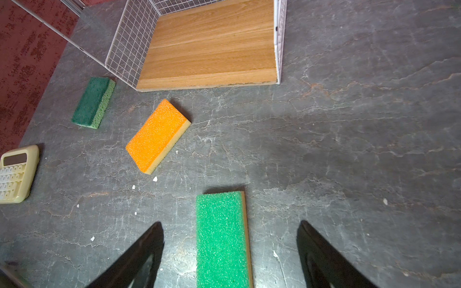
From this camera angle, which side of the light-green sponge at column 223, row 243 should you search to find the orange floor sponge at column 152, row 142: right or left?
left
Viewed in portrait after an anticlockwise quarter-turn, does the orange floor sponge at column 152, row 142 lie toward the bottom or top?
bottom
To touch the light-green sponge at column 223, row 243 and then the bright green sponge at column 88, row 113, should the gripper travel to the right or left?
left
